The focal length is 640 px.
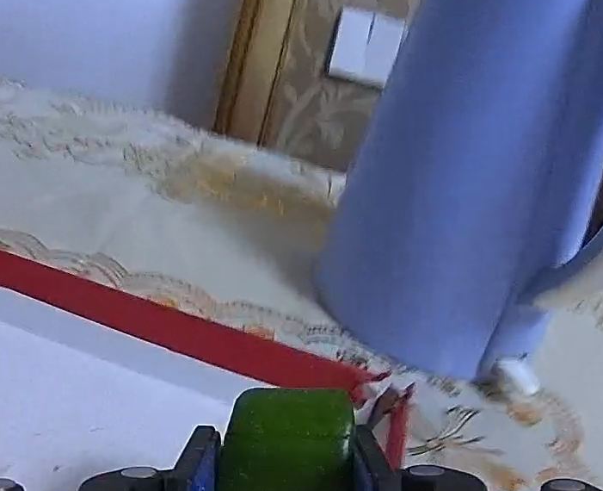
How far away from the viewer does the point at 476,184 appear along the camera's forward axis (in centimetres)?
31.0

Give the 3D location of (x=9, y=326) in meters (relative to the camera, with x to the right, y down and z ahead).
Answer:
(-0.136, 0.037, 0.277)

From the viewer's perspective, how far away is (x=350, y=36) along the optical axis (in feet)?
2.698

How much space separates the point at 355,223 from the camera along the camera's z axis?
1.180ft

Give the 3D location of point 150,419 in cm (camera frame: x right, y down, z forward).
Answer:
(-6.2, 7.0, 25.1)

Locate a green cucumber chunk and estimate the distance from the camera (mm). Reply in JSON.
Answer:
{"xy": [284, 455], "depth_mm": 125}

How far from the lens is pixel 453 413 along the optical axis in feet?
1.029

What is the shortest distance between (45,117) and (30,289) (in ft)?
1.098

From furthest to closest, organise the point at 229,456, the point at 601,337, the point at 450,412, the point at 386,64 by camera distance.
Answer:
the point at 386,64, the point at 601,337, the point at 450,412, the point at 229,456

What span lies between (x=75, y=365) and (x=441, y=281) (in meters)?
0.185

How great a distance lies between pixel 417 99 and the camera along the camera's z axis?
12.71 inches

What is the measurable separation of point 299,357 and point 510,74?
16.6cm

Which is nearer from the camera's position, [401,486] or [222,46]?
[401,486]

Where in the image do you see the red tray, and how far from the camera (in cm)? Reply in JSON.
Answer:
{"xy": [83, 290], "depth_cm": 27.2}

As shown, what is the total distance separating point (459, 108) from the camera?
306 millimetres

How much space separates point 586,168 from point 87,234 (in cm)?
28.7

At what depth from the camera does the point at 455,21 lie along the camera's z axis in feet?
0.994

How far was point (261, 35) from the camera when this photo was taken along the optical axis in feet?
2.654
